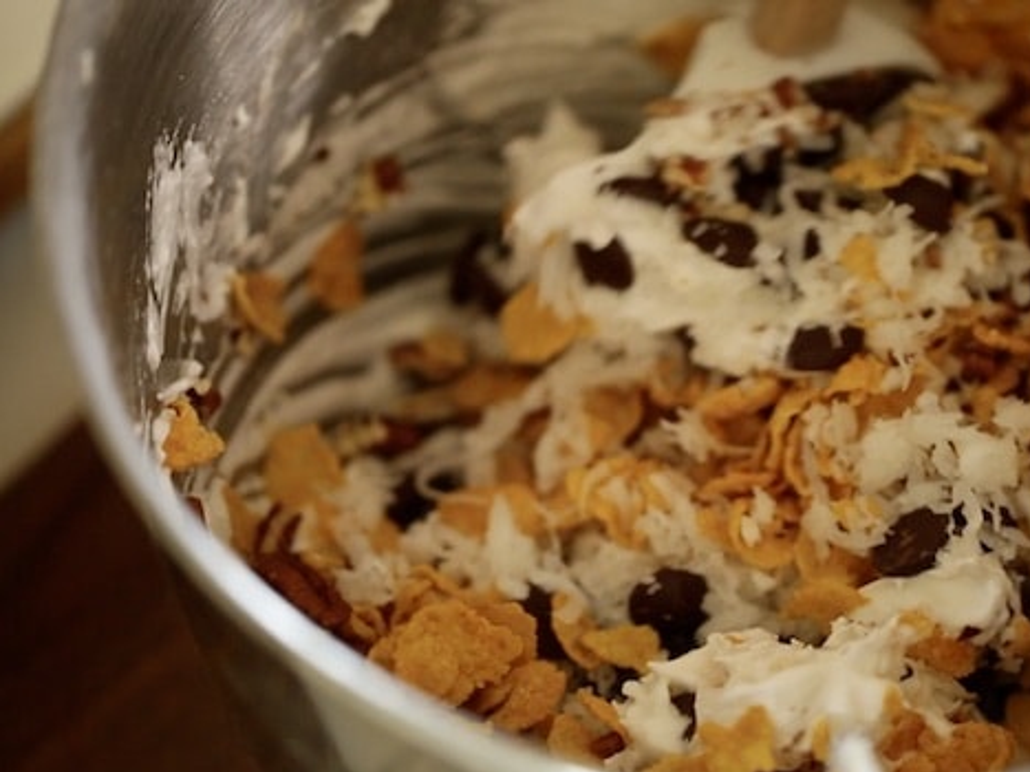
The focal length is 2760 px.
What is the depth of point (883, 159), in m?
0.502
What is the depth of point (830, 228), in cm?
49.3
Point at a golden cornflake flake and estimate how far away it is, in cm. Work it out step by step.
Position in the image: (448, 651)
Edges: (371, 651), (519, 651)
Apparent span = 519 - 371 = 148 px
Actual span ≈ 2.4 cm
Depth = focal length · actual span / apparent span = 2760 · 2.4 / 148 = 44.8 cm
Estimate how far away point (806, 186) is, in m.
0.501
